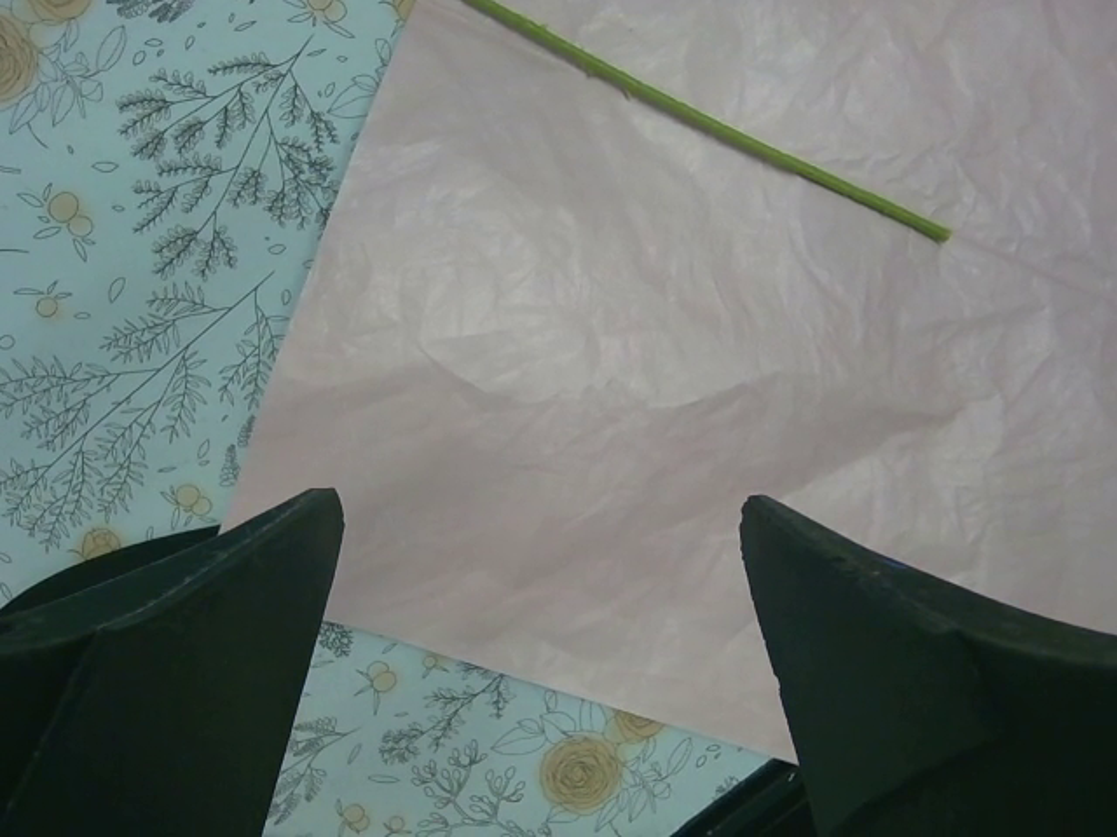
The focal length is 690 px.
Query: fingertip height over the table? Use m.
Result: 0.159 m
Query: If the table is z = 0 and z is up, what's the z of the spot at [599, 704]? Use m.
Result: 0.000 m
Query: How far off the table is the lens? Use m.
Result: 0.306 m
